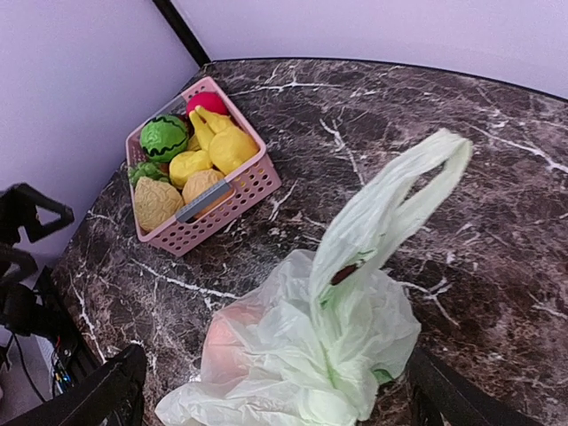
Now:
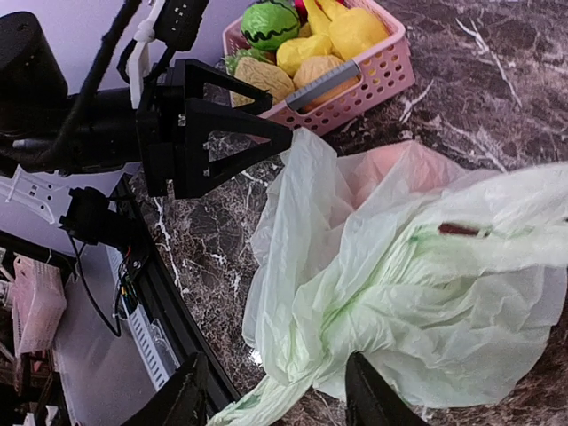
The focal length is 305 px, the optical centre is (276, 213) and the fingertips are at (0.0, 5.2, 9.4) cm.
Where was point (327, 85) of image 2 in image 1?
[206, 201]
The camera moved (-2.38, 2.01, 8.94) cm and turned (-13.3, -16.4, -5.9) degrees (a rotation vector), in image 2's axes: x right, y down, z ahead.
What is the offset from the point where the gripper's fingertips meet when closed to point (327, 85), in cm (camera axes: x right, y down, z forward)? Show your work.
Same point in image 1: (206, 201)
Lens distortion: too large to triangulate
Estimated depth ~ 27.5 cm
Right of the camera ~ 5.0 cm
Down from the camera ~ -12.4 cm
From the fingertips = (right, down, depth) - fingertips = (5.0, -12.4, 27.5) - (0.0, 5.2, 9.4) = (5.0, -17.6, 18.1) cm
If I closed now, would that point be between the fingertips? no
